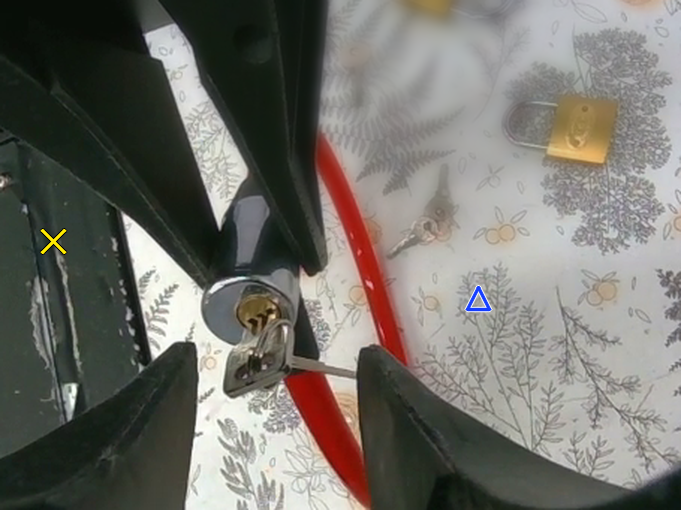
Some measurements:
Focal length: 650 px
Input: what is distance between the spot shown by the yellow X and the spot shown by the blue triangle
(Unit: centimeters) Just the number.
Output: 28.7
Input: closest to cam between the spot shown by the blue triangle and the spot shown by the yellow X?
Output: spot shown by the blue triangle
